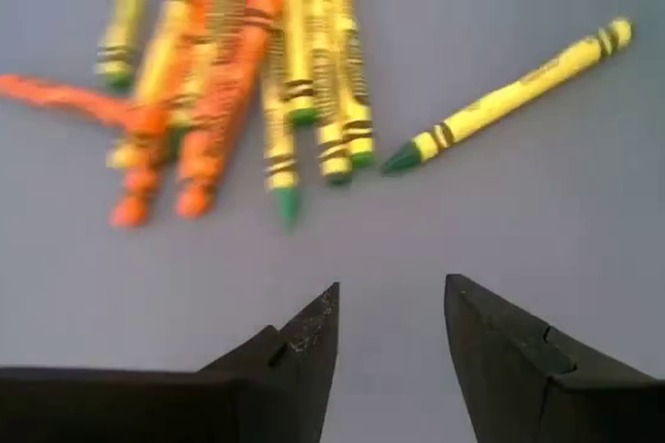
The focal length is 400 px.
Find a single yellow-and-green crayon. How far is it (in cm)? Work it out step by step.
Location: (509, 91)
Opposite edges: (383, 169), (632, 26)
Size in the image = sqrt((632 - 383)^2 + (169 - 26)^2) = 287 px
Real size ≈ 9.4 cm
Depth = focal length * real size / size in the image = 400 * 9.4 / 287 = 13.1 cm
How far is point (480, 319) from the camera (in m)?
0.078
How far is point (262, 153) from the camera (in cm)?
14.6
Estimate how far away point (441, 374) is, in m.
0.127
